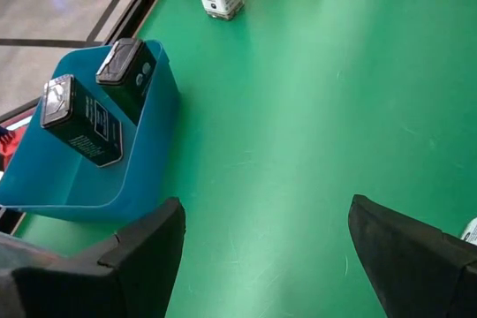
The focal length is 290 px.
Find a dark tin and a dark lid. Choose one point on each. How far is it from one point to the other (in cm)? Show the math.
Dark tin: at (77, 119), depth ≈ 26.1 cm
Dark lid: at (115, 66), depth ≈ 26.7 cm
Difference across the image ≈ 6.0 cm
Depth difference = 26.7 - 26.1 = 0.6 cm
Distance = √(difference across the image² + depth difference²) = √(6.0² + 0.6²) = 6.0 cm
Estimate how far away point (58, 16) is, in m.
2.134
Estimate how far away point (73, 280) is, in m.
0.045
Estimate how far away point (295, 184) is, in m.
0.269
